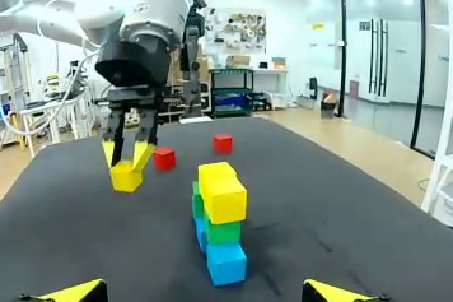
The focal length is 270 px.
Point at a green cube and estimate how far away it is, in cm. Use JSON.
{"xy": [219, 233], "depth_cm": 24.3}
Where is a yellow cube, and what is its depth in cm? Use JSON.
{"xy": [125, 179], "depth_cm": 32.8}
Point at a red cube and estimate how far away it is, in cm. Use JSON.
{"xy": [224, 142], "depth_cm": 54.5}
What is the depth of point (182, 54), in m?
2.37
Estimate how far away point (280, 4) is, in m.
3.97
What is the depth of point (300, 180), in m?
0.43
